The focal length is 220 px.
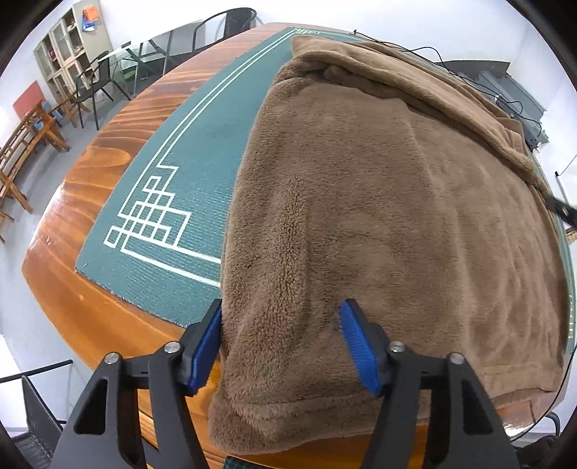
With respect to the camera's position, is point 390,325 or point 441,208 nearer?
point 390,325

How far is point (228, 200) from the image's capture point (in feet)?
0.56

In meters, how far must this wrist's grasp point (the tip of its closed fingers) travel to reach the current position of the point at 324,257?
0.04

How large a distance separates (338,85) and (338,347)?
0.945ft

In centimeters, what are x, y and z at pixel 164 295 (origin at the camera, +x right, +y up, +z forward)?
(-8.6, -3.6, 13.9)

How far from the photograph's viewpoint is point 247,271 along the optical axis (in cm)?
12.3

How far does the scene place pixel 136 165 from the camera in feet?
0.62

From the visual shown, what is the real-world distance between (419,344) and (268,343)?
9.3 cm

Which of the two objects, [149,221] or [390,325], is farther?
[149,221]

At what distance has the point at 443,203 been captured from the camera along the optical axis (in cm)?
15.1

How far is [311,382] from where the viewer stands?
99mm

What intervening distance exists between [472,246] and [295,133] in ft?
0.60

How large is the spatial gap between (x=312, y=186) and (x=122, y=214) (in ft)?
0.57

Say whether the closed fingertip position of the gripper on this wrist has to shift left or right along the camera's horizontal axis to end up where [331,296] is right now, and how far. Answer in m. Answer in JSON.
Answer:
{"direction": "right", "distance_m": 0.028}

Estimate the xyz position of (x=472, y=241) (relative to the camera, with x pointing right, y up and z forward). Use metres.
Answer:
(0.164, 0.003, 0.140)

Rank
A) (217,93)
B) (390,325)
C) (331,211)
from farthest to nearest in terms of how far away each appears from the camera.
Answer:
1. (217,93)
2. (331,211)
3. (390,325)

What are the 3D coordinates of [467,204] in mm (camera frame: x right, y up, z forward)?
(177, 39, 156)

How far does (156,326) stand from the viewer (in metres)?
0.13

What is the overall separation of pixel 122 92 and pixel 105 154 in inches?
104.90

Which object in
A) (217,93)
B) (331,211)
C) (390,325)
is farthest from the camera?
(217,93)

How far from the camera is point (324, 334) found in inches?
4.56

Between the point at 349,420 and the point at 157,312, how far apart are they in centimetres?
14.3

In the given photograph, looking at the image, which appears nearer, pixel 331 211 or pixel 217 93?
pixel 331 211

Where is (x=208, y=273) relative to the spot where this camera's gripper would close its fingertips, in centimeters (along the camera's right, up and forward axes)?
(-5.2, 1.5, 1.6)

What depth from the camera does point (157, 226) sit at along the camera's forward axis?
161 millimetres

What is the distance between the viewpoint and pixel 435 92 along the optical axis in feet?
0.69

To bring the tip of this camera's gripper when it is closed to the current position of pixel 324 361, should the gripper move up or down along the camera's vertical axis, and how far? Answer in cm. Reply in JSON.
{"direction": "down", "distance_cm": 2.7}
